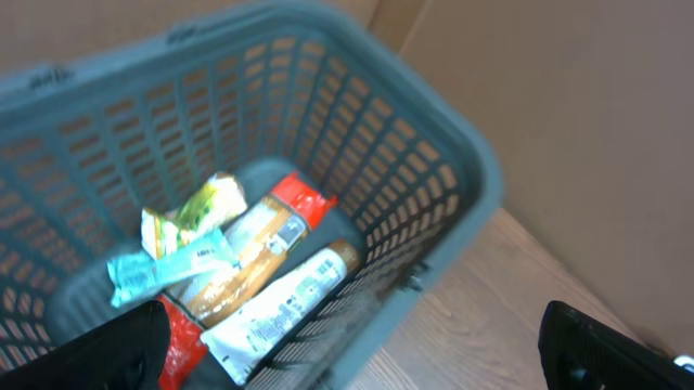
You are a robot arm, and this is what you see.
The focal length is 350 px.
Q: Give the horizontal offset in the image from the fingertips to the packet @ (246, 335). Use mm. Just the number. Positive means left.
A: +114
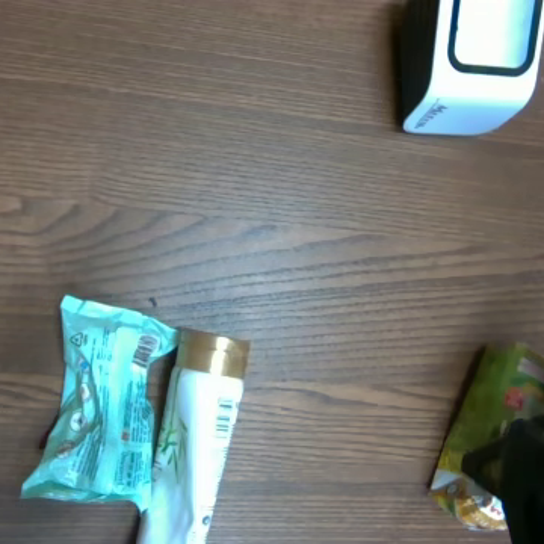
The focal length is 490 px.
Q: Give the horizontal offset in the image from the fingertips to the teal packet @ (92, 469). Use mm. Just the number. Count left as positive.
A: +88
